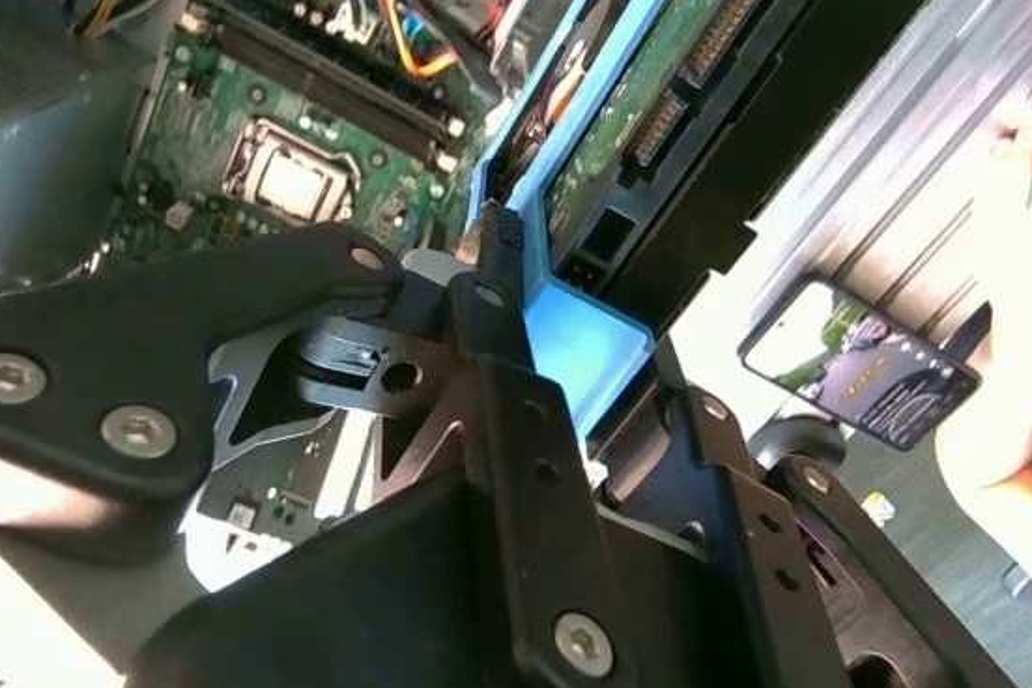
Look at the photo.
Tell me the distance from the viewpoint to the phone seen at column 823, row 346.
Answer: 49.2 cm, roughly.
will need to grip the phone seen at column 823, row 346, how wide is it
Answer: Just about 7.9 cm.
